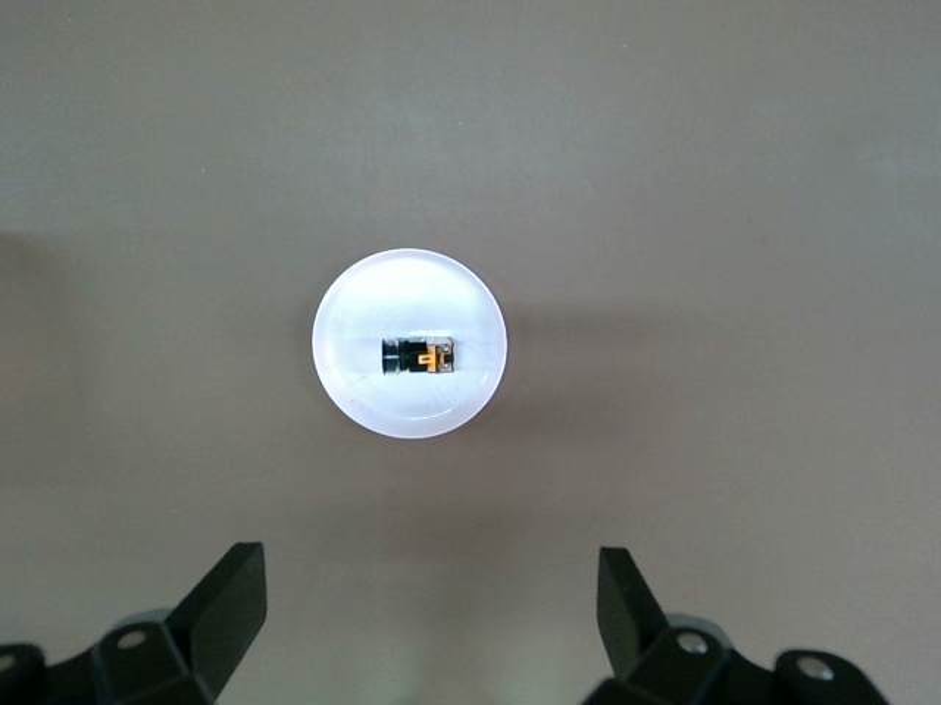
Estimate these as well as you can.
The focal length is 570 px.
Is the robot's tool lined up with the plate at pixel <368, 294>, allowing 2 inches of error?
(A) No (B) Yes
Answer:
A
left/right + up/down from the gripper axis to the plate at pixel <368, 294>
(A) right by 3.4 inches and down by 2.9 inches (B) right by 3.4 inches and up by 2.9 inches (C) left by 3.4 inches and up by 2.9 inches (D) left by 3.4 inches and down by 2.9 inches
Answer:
C
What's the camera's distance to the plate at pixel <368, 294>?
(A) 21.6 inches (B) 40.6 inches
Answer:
A
